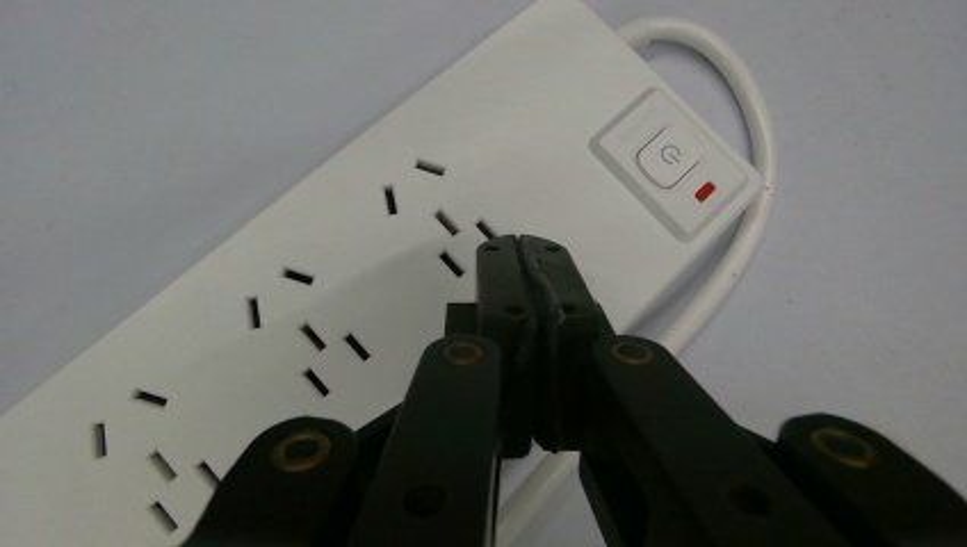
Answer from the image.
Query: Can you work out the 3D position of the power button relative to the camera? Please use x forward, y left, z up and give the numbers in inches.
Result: (5.3, -2.0, 1.3)
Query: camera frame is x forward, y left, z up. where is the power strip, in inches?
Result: (5.3, -0.7, 1.4)
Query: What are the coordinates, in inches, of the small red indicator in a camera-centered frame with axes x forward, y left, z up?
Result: (5.3, -2.4, 0.9)
